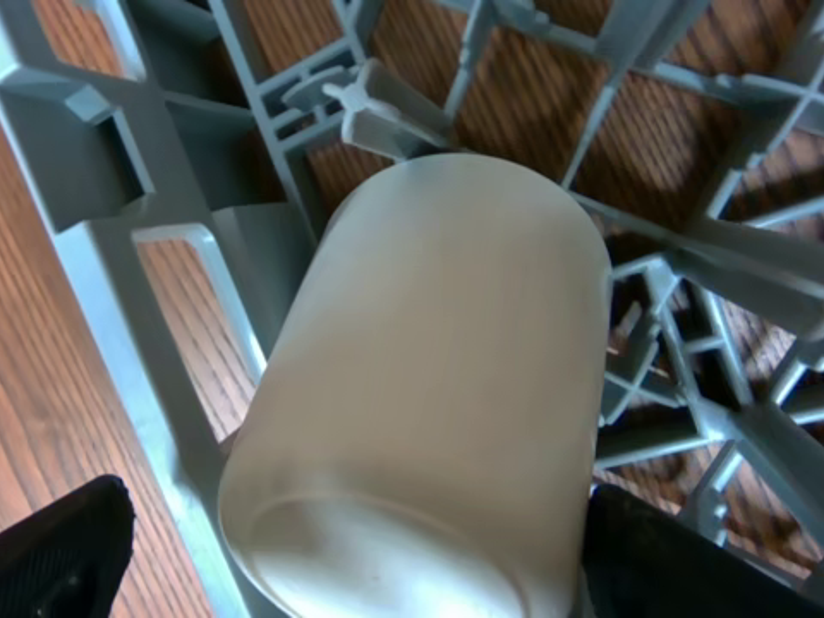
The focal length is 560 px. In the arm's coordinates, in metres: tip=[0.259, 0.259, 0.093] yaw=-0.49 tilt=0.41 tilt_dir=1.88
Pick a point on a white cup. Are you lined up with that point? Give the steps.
White cup: at (404, 488)
Where the gripper would land: (353, 508)
Offset right in the image ~ 0.013 m
Offset up in the image ~ 0.012 m
Image right, in the arm's axes = (cos(yaw), sin(yaw)) = (cos(-0.49), sin(-0.49)) = (0.882, -0.471)
Image up, in the arm's axes = (-sin(yaw), cos(yaw)) = (0.471, 0.882)
Move = offset right * image right + offset up * image up = 0.013 * (0.882, -0.471) + 0.012 * (0.471, 0.882) = (0.017, 0.004) m
Target = tip + move = (0.259, 0.259) + (0.017, 0.004) = (0.276, 0.263) m
Length of the move = sqrt(0.017**2 + 0.004**2) = 0.017 m
Lined up (within 0.02 m)? 0.017 < 0.02, so yes
